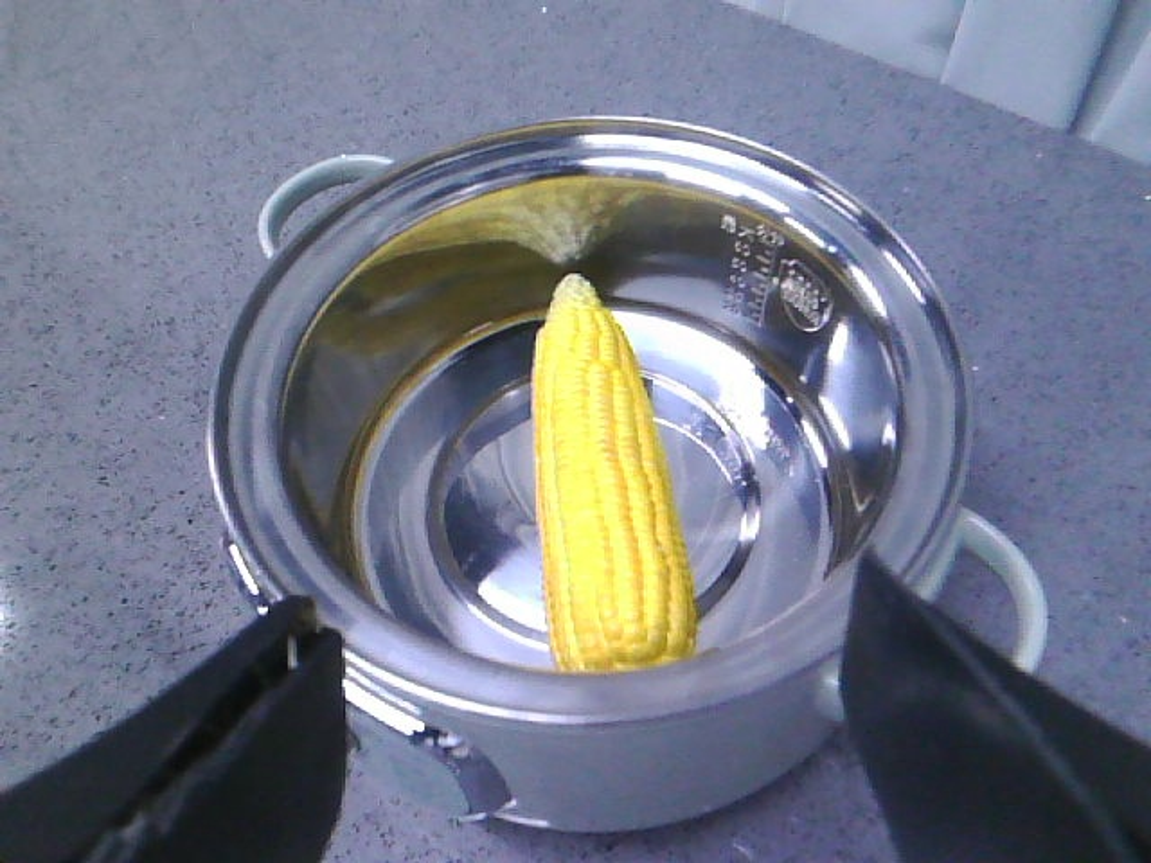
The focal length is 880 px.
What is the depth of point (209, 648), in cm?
37.3
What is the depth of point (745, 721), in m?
0.23
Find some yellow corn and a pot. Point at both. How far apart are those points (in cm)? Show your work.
Yellow corn: pixel (603, 488), depth ≈ 30.0 cm
Pot: pixel (900, 344), depth ≈ 28.7 cm
Gap across the image ≈ 10.6 cm
Depth gap = 30.0 − 28.7 = 1.3 cm
Total distance = √(gap across the image² + depth gap²) = √(10.6² + 1.3²) = 10.7 cm
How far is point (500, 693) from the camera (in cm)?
22.2
